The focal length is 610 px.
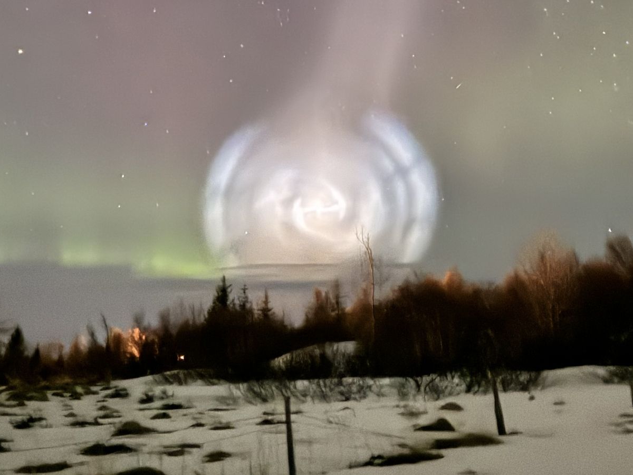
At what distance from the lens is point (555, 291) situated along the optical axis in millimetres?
20159

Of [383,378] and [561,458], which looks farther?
[383,378]

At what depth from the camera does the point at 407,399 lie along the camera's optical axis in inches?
442

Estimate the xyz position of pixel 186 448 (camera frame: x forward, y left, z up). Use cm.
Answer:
(727, 154, -250)

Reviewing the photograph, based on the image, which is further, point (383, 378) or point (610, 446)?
point (383, 378)

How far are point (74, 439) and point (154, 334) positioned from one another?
18.2ft

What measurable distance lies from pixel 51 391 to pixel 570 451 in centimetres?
925

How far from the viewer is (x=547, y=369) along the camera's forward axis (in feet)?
44.4

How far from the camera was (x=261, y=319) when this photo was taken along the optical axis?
45.7 ft

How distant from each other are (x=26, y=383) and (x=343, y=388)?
5774 millimetres

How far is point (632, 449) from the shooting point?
6246 mm

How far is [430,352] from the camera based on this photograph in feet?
46.0

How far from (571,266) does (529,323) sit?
5.89m

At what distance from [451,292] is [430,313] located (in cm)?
175

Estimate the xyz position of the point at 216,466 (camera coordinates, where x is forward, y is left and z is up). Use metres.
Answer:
(6.35, 1.04, -2.38)

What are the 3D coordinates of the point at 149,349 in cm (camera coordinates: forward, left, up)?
(1346, 367, -245)

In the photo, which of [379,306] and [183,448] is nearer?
[183,448]

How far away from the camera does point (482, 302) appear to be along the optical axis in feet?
55.1

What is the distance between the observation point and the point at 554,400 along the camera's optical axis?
386 inches

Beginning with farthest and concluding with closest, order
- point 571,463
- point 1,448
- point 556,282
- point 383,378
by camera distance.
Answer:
point 556,282 > point 383,378 > point 1,448 > point 571,463

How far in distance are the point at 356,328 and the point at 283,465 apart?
33.0 feet

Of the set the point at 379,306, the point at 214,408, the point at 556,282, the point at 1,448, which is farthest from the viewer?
the point at 556,282

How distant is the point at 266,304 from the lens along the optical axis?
44.0 ft
